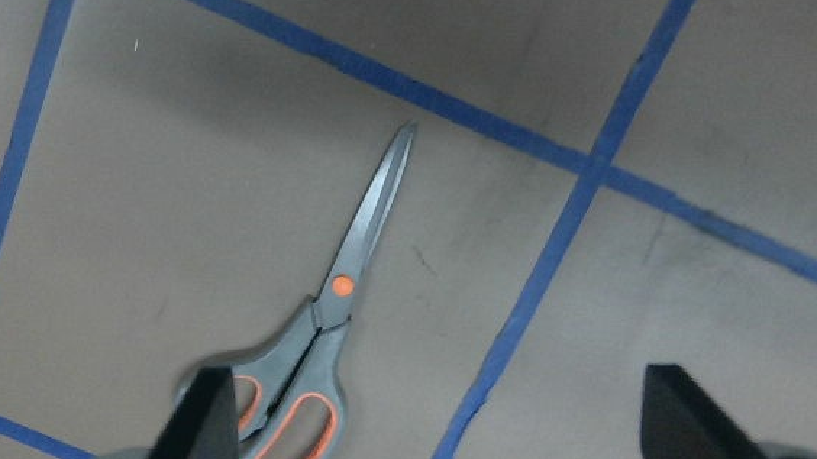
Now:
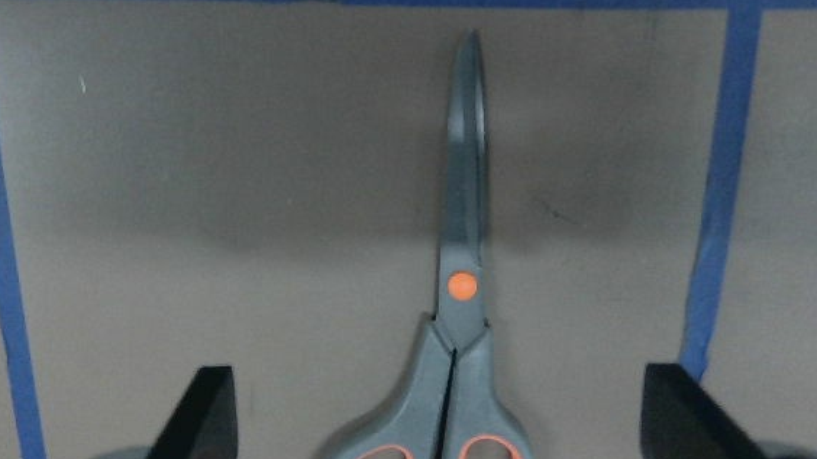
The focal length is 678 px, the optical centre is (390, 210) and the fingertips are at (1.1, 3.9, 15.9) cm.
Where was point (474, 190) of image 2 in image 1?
[376, 224]
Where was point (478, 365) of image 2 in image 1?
[332, 344]
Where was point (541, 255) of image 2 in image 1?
[403, 286]
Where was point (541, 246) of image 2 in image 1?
[405, 280]
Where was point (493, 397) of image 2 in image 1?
[333, 369]
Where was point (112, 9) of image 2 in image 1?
[179, 5]
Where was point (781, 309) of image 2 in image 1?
[545, 382]
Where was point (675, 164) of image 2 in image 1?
[513, 259]
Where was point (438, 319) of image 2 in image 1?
[317, 302]
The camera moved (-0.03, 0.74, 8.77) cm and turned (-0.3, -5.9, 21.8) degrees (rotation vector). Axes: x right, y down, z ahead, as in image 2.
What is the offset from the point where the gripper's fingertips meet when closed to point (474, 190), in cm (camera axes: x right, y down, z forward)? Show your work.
Match in image 1: (376, 224)
Lens distortion: small
Without the rotation = (376, 224) rotated by (0.3, 5.9, -21.8) degrees = (450, 212)
Disparity in x = 450 - 474 = -24 px
Pixels from centre = 450 - 390 = 60 px
Depth = (focal length * move right - pixels from centre * move ahead) / disparity = (678 * (-0.03) - 60 * 8.77) / (-24) = (-20.34 - 526.2) / (-24) = -546.54 / (-24) = 22.8 cm
Right of the camera = (x - centre x) * depth / focal length = (474 - 390) * 22.8 / 678 = 2.8 cm
Down from the camera = (y - centre y) * depth / focal length = (190 - 210) * 22.8 / 678 = -0.7 cm
Offset = (right, down, depth) - fingertips = (2.8, -0.7, 22.8) - (1.1, 3.9, 15.9) = (1.7, -4.6, 6.9) cm
Would the fingertips close on that exact spot? no
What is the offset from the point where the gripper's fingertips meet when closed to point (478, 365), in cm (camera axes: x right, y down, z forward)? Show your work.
Match in image 1: (332, 344)
Lens distortion: small
Without the rotation = (332, 344) rotated by (0.3, 5.9, -21.8) degrees = (453, 339)
Disparity in y = 339 - 365 = -26 px
Pixels from centre = 339 - 210 = 129 px
Depth = (focal length * move down - pixels from centre * move ahead) / disparity = (678 * 0.74 - 129 * 8.77) / (-26) = (501.72 - 1131.33) / (-26) = -629.61 / (-26) = 24.2 cm
Right of the camera = (x - centre x) * depth / focal length = (478 - 390) * 24.2 / 678 = 3.1 cm
Down from the camera = (y - centre y) * depth / focal length = (365 - 210) * 24.2 / 678 = 5.5 cm
Offset = (right, down, depth) - fingertips = (3.1, 5.5, 24.2) - (1.1, 3.9, 15.9) = (2.0, 1.6, 8.3) cm
Would the fingertips close on that exact spot? no
